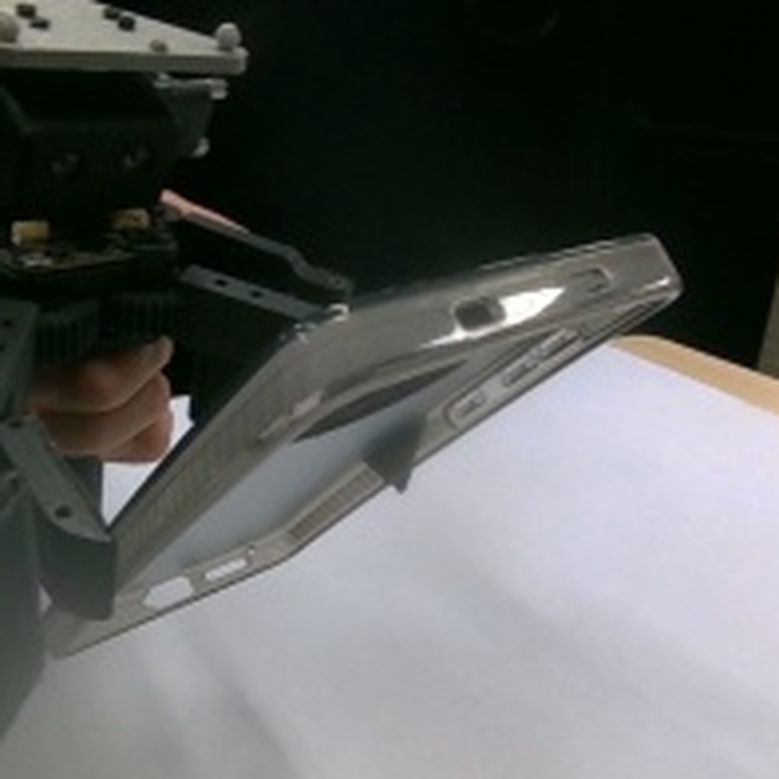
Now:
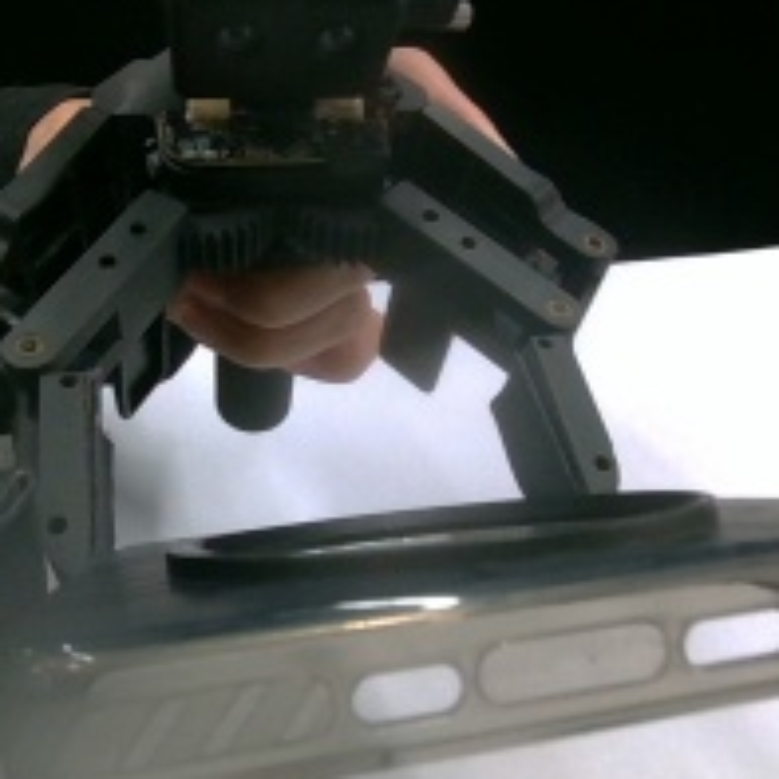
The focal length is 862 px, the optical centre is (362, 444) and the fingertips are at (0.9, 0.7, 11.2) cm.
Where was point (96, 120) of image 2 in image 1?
out of view
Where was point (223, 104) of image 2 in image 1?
[43, 225]
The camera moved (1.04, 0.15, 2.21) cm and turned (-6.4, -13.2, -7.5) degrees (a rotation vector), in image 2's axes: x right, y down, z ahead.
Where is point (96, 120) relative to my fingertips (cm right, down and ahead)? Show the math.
In image 1: out of view, so can't triangulate
Depth ~ 17.4 cm
Right of the camera = (x - centre x) * depth / focal length = (96 - 362) * 17.4 / 862 = -5.4 cm
Down from the camera = (y - centre y) * depth / focal length = (120 - 444) * 17.4 / 862 = -6.5 cm
From the fingertips = (right, down, depth) - fingertips = (-5.4, -6.5, 17.4) - (0.9, 0.7, 11.2) = (-6.3, -7.2, 6.2) cm
Would closing now pinch that exact spot? no
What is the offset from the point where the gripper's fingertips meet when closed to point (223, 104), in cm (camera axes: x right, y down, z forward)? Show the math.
In image 1: (43, 225)
Lens distortion: small
Without the rotation = (43, 225) rotated by (6.4, 13.2, 7.5) degrees = (283, 107)
Disparity in x = 283 - 223 = 60 px
Pixels from centre = 283 - 362 = -79 px
Depth = (focal length * move right - pixels from centre * move ahead) / disparity = (862 * 1.04 - (-79) * 2.21) / 60 = (896.48 - (-174.59)) / 60 = 1071.07 / 60 = 17.9 cm
Right of the camera = (x - centre x) * depth / focal length = (223 - 362) * 17.9 / 862 = -2.9 cm
Down from the camera = (y - centre y) * depth / focal length = (104 - 444) * 17.9 / 862 = -7.1 cm
From the fingertips = (right, down, depth) - fingertips = (-2.9, -7.1, 17.9) - (0.9, 0.7, 11.2) = (-3.8, -7.8, 6.7) cm
Would closing now pinch that exact spot? no
